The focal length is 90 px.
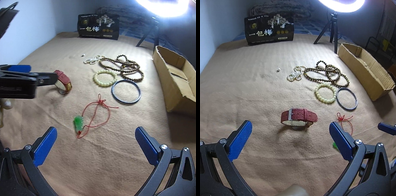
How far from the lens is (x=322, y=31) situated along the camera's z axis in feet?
1.17

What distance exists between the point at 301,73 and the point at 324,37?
0.42m

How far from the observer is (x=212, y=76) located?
0.23 metres

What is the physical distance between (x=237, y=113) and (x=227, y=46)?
18.20 inches

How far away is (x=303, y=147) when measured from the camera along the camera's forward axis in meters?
0.16

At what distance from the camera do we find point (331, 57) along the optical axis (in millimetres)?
344

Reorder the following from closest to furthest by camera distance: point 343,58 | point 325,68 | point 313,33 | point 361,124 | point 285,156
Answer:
point 285,156, point 361,124, point 325,68, point 343,58, point 313,33

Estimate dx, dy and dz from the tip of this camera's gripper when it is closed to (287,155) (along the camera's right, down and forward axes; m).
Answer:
(-0.005, 0.077, 0.017)

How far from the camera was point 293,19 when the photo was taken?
1.077 ft

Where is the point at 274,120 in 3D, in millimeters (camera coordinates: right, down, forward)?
(-48, 47, 184)

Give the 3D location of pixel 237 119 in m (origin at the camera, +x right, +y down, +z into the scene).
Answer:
(-0.136, 0.051, 0.173)

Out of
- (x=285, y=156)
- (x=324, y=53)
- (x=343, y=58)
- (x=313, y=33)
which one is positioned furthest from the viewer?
(x=313, y=33)

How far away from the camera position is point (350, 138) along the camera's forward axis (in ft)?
0.24

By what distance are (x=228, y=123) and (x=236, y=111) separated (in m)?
0.03

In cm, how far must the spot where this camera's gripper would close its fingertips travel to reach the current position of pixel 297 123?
3.8

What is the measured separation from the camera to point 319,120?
0.19m

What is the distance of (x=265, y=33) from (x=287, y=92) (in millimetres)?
327

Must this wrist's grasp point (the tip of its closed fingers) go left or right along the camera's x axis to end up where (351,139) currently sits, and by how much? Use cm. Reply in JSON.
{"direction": "right", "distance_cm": 6.4}

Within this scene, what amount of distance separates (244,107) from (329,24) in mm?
475

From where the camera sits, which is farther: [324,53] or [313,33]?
[313,33]

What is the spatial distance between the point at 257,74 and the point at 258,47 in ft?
0.64

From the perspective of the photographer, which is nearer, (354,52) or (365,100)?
(365,100)

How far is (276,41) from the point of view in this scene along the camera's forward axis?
388 mm

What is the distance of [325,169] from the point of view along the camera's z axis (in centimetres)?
13.6

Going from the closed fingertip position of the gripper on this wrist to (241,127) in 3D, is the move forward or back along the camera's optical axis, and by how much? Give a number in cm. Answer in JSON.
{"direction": "back", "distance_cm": 4.8}

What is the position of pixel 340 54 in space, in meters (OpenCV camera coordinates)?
(0.183, -0.179, 0.334)

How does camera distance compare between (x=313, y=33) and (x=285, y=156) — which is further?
(x=313, y=33)
